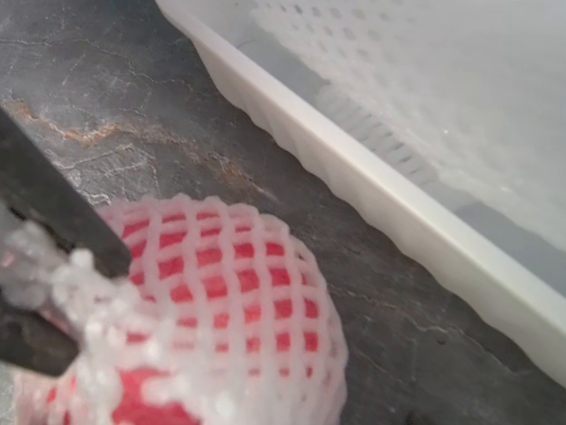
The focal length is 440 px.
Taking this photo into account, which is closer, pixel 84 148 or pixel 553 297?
pixel 553 297

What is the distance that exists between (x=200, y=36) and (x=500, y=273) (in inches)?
4.12

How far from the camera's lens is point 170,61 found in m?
0.225

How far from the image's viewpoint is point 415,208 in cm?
11.2

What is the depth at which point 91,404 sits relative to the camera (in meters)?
0.080

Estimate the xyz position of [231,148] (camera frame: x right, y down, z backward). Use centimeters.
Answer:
(-2.5, -2.8, -20.1)

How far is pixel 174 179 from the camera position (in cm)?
19.9

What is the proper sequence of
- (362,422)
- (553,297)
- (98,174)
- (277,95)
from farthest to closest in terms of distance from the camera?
(98,174) > (362,422) > (277,95) > (553,297)

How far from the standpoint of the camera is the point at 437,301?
170mm

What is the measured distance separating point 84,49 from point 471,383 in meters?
0.239

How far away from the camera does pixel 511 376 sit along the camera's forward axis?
0.524 ft

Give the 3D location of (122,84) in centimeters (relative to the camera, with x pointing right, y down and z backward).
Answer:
(-8.8, -6.6, -22.4)

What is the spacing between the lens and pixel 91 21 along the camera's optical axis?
245mm

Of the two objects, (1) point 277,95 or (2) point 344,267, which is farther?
(2) point 344,267

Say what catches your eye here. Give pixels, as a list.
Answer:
- white foam net [242,286]

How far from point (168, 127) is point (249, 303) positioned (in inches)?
5.40

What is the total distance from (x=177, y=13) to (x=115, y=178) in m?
0.087

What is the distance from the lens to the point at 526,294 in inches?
4.07
